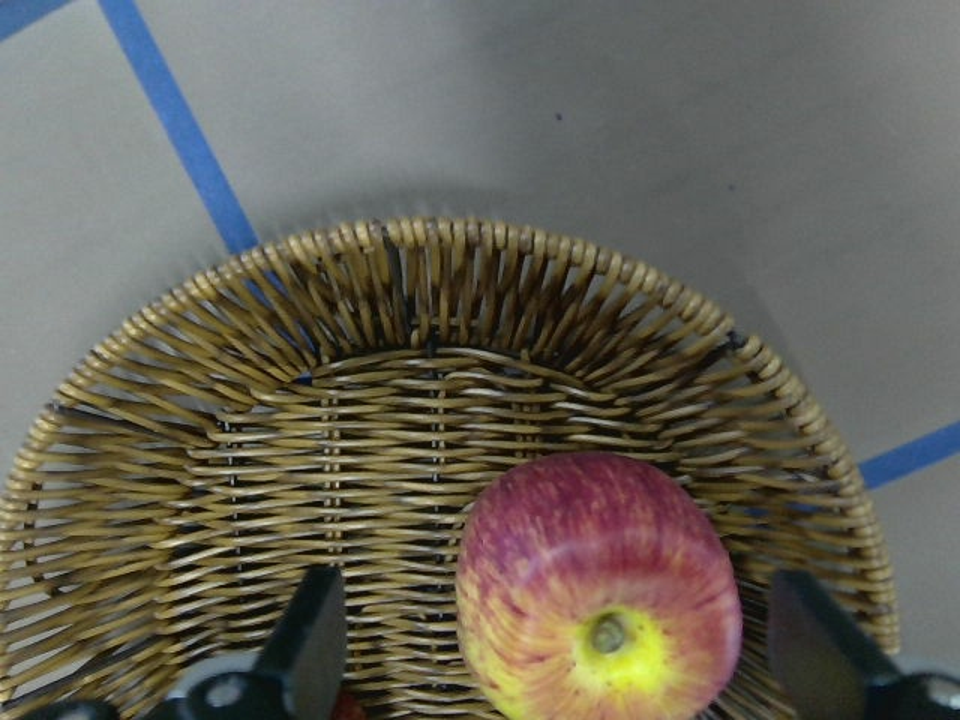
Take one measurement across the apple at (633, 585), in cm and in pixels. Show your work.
Real span ≈ 7.4 cm
Edge pixels: (456, 585), (735, 585)
Span in pixels = 735 - 456 = 279 px
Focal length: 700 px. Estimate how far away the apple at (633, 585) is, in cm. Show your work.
Depth = focal length · real span / span in pixels = 700 · 7.4 / 279 = 18.6 cm
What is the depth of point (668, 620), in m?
0.177
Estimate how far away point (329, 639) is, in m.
0.130
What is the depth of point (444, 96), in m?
0.211
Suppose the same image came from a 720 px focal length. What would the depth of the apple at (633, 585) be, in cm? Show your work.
Depth = focal length · real span / span in pixels = 720 · 7.4 / 279 = 19.1 cm
